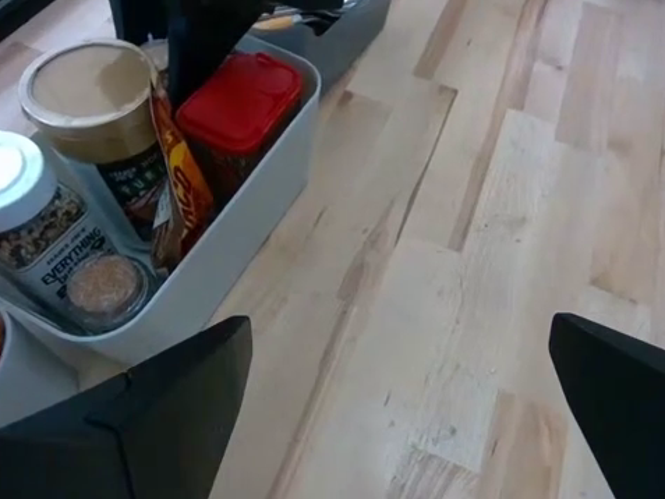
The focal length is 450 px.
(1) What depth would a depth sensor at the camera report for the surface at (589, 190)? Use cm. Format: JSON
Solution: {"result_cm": 33.4}
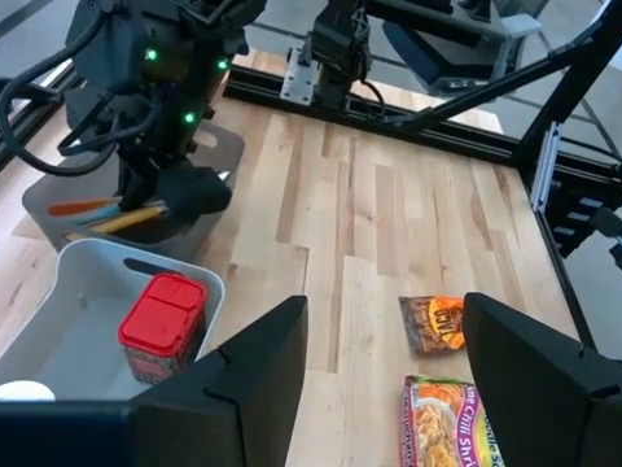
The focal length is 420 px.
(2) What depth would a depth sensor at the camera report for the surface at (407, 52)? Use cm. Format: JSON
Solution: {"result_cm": 179.8}
